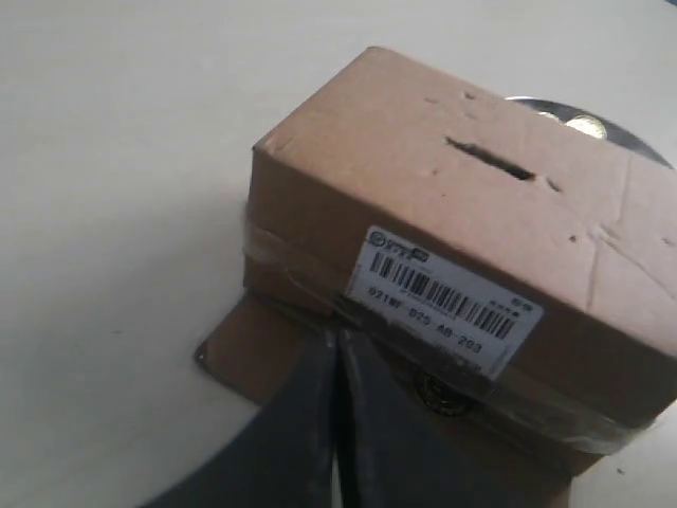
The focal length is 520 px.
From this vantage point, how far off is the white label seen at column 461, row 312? 21.9 cm.
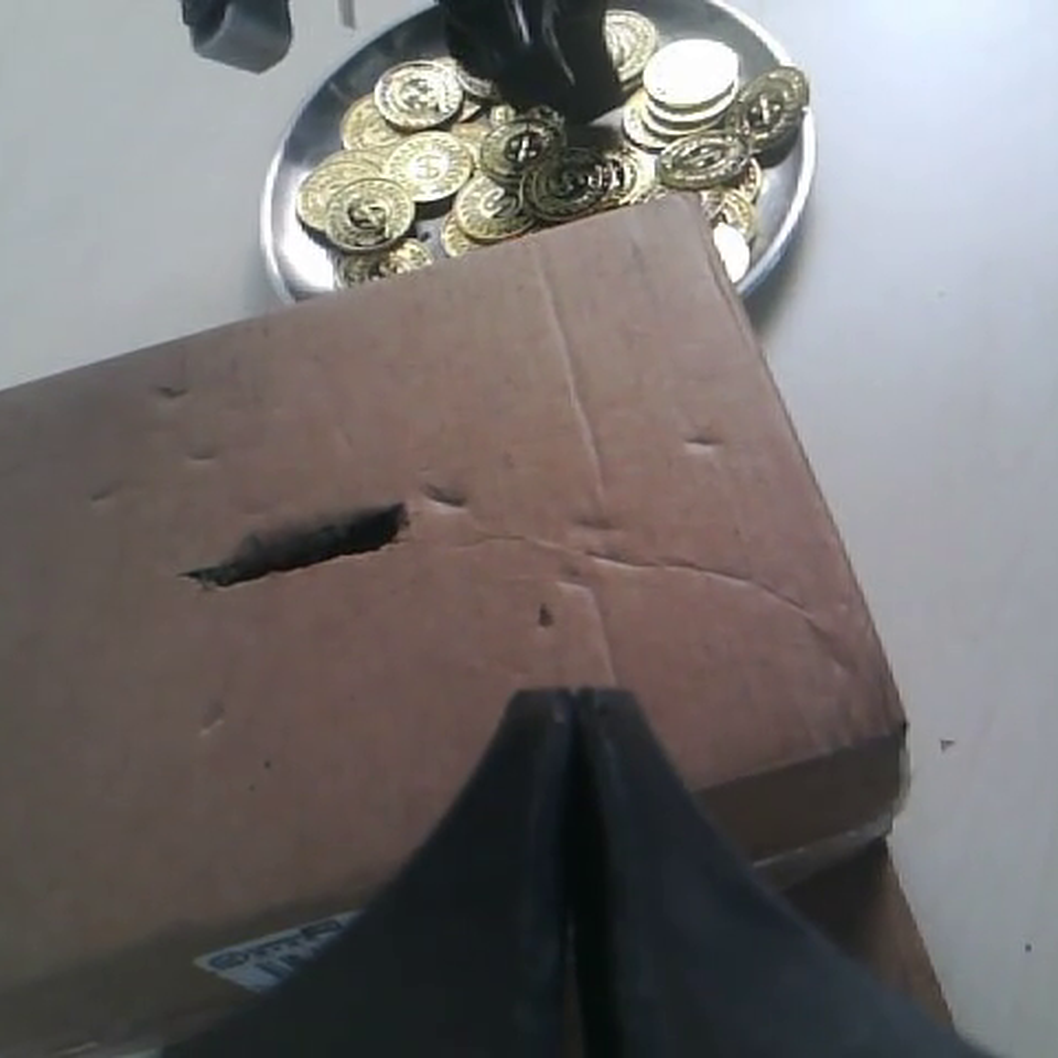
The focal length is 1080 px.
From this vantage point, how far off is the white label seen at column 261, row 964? 20.4 cm.
